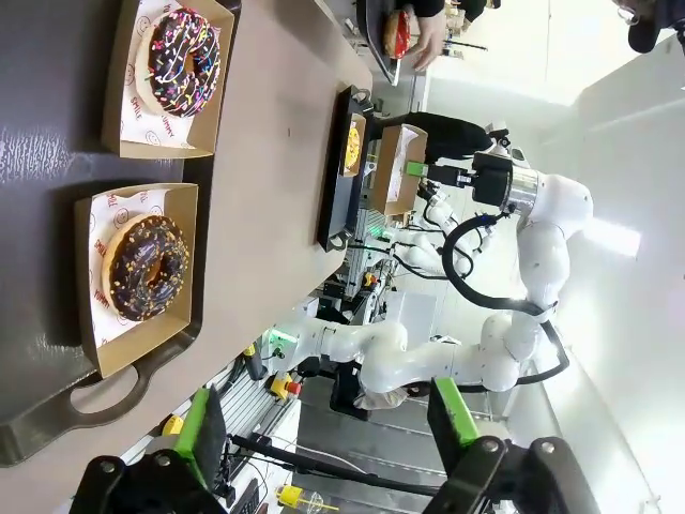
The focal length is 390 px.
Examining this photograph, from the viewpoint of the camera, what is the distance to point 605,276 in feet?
8.734

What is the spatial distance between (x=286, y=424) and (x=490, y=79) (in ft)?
13.373

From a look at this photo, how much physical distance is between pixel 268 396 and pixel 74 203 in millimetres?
1081

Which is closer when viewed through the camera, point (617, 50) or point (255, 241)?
point (255, 241)

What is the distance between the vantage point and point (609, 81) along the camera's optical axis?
9.133 ft

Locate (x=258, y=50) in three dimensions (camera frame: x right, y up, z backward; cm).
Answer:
(-10.5, 26.7, -43.1)

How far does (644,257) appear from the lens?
210.4 cm

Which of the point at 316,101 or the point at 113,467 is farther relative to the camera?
the point at 316,101

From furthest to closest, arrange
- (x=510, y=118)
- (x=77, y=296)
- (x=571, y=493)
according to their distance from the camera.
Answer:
(x=510, y=118) > (x=77, y=296) > (x=571, y=493)

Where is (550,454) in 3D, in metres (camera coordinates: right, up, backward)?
(0.056, -0.052, -0.084)

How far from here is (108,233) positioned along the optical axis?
27.4cm

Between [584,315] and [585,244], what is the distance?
2.267ft

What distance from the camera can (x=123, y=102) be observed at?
0.706 feet

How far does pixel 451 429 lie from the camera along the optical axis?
10.6cm

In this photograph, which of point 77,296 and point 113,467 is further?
point 77,296

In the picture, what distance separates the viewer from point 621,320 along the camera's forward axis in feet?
7.477

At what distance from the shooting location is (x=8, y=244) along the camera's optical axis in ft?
0.604

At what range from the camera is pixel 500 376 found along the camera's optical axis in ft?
2.575

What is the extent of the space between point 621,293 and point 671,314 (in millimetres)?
693

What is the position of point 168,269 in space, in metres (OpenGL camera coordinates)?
(-0.152, -0.006, -0.318)

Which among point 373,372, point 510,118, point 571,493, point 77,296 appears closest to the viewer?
point 571,493

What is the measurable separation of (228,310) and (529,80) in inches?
173.16

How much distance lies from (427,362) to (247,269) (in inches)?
22.16
